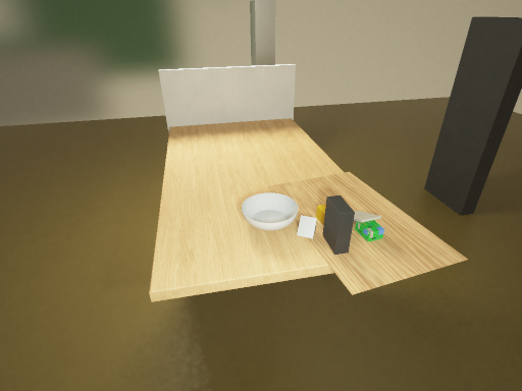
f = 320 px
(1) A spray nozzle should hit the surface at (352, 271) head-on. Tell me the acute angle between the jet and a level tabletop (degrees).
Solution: ~90°
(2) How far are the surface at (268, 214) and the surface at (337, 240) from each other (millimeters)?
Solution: ~225 mm
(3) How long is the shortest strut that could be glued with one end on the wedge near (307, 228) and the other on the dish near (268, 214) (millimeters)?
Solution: ~11 mm
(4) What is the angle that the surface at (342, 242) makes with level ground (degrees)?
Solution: ~90°
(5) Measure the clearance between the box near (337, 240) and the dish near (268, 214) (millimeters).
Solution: ~72 mm
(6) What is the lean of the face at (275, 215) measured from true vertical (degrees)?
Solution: ~88°
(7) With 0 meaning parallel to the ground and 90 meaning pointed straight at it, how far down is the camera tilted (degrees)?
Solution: ~30°
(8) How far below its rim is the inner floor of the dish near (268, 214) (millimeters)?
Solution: ~40 mm
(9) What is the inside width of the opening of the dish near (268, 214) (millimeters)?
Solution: ~144 mm
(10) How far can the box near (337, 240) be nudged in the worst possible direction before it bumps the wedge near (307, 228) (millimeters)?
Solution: ~20 mm
